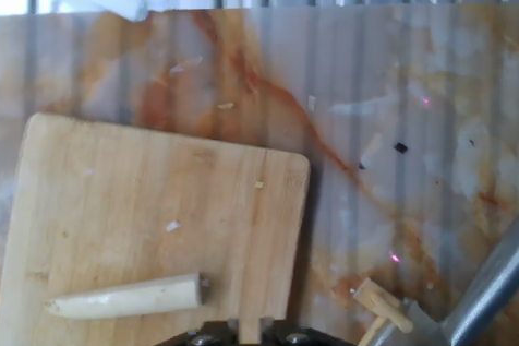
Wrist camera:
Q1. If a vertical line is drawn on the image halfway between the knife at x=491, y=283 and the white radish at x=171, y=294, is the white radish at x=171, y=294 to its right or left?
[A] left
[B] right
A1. [A]

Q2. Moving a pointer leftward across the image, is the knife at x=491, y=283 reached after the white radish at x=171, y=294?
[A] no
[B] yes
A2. [A]

